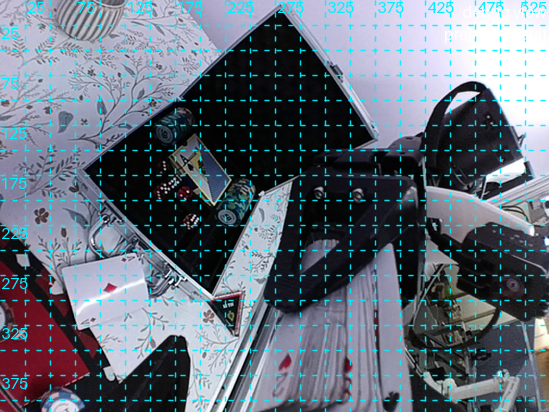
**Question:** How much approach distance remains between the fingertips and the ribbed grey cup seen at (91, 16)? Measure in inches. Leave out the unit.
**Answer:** 11.7

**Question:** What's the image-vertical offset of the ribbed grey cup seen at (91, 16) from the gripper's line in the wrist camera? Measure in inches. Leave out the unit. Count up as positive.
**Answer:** 7.4

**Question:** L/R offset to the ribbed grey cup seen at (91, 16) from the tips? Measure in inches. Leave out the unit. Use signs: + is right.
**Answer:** -9.5

